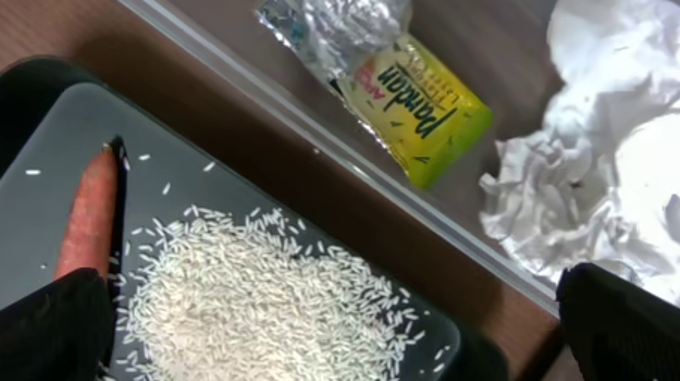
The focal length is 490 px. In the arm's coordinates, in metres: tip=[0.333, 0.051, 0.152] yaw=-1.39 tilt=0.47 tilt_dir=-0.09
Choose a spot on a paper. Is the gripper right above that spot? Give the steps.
Paper: pixel (658, 145)
Where the gripper would land: (288, 183)
Gap right in the picture ≈ 0.156 m
Gap up in the picture ≈ 0.023 m
Picture right, in the arm's axes = (cos(yaw), sin(yaw)) = (cos(-1.39), sin(-1.39)) = (0.180, -0.984)
Picture up, in the arm's axes = (-sin(yaw), cos(yaw)) = (0.984, 0.180)
Move = gap right · picture right + gap up · picture up = 0.156 · (0.180, -0.984) + 0.023 · (0.984, 0.180) = (0.051, -0.149) m
Goal = tip + move = (0.333, 0.051) + (0.051, -0.149) = (0.384, -0.098) m
Length of the move = √(0.051² + (-0.149)²) = 0.157 m
Lined up (within 0.02 m)? 0.157 ≥ 0.02, so no
